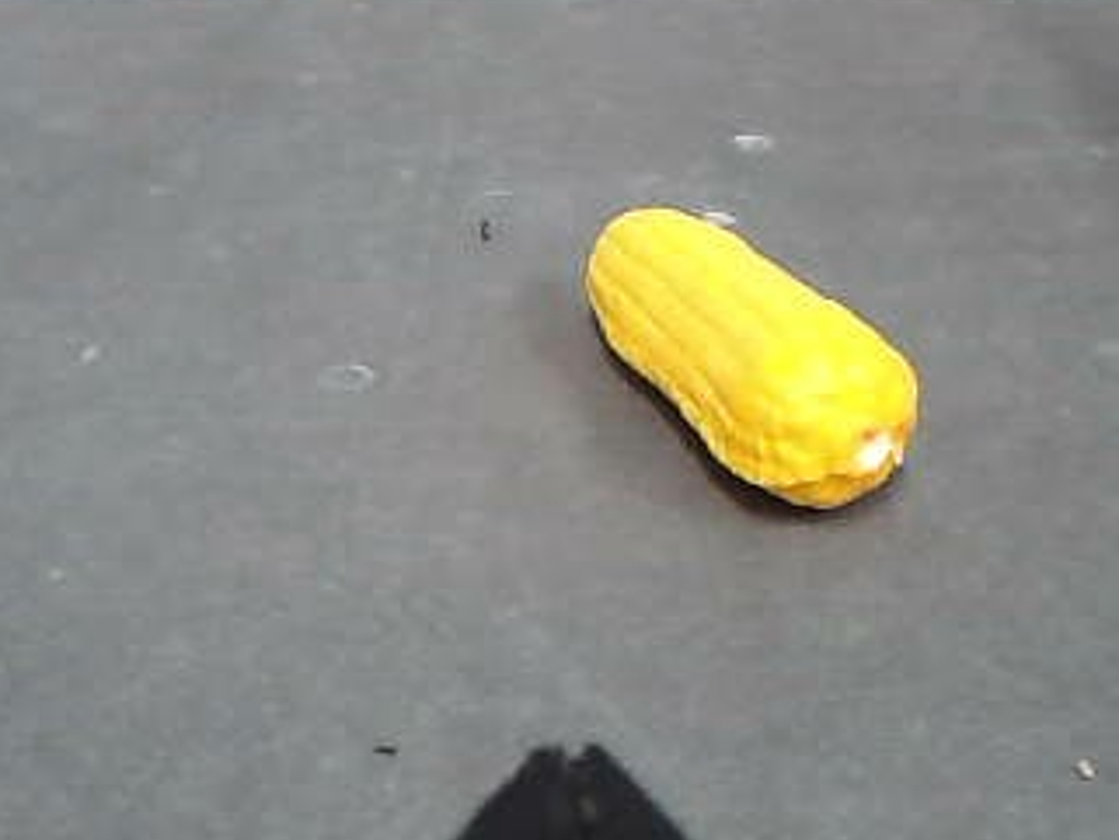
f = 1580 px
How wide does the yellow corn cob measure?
0.049 metres
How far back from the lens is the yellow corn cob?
0.369 metres
